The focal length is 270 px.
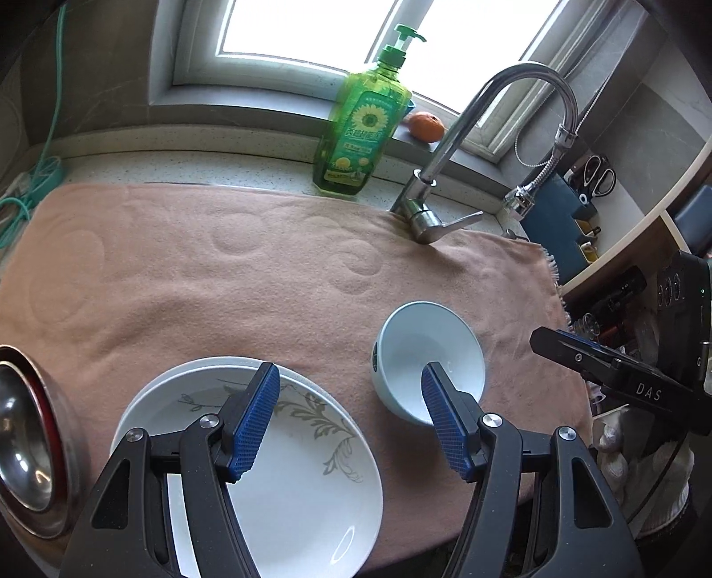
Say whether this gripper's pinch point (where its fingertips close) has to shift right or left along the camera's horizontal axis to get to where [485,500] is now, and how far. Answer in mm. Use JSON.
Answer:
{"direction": "right", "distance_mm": 32}

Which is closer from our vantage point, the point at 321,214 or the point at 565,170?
the point at 321,214

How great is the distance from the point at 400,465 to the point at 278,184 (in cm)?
37.0

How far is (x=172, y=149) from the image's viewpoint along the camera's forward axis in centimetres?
31.9

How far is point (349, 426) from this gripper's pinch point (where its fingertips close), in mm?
50

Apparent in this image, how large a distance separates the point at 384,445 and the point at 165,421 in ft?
0.55

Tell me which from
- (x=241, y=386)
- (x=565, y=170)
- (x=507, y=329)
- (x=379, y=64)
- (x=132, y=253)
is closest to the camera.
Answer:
(x=241, y=386)

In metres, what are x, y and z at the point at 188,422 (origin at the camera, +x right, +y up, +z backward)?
(-0.102, -0.080, -0.135)

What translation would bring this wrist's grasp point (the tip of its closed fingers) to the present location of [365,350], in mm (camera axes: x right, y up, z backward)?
(12, -14, -107)

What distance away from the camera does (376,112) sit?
0.901 ft

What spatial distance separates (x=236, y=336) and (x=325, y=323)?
7.7 cm

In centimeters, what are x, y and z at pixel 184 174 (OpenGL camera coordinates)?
(-23.5, 16.8, -30.7)

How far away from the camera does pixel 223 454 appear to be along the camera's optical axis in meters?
0.06

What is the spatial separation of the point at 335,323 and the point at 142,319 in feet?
0.55

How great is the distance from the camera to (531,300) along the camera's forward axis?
377mm

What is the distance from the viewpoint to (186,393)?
5.24 inches

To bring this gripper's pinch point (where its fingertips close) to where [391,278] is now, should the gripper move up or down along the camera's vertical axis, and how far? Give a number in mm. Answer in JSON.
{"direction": "up", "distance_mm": 52}

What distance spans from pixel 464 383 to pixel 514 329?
181 millimetres

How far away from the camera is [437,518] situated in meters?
0.18

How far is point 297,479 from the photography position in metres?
0.15

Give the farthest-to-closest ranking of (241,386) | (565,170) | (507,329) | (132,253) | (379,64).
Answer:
(565,170) > (507,329) > (379,64) > (132,253) > (241,386)

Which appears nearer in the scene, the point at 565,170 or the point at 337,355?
the point at 337,355

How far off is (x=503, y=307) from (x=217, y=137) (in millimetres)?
488

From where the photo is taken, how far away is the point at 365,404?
0.697 ft

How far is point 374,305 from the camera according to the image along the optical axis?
0.27 meters

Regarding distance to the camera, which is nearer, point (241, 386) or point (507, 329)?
point (241, 386)

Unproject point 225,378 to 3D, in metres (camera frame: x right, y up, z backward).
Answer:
(-0.074, -0.050, -0.145)
